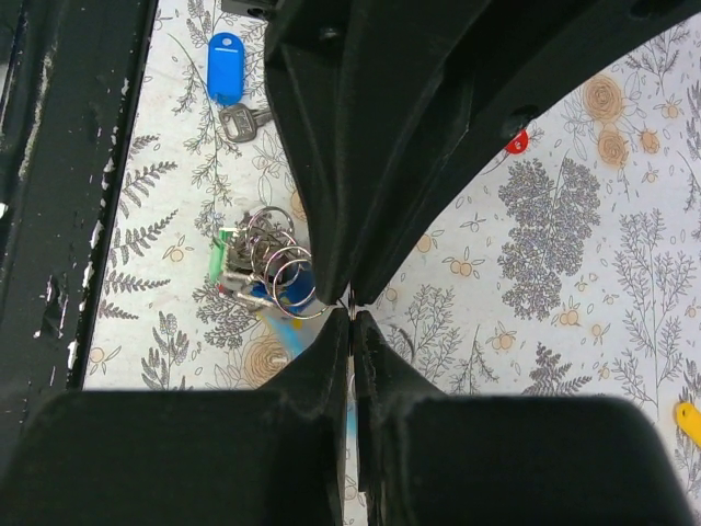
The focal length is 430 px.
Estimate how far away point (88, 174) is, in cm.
25.0
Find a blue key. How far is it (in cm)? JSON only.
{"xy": [227, 57], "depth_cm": 26.8}
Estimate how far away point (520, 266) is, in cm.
31.4
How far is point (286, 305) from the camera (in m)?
0.271
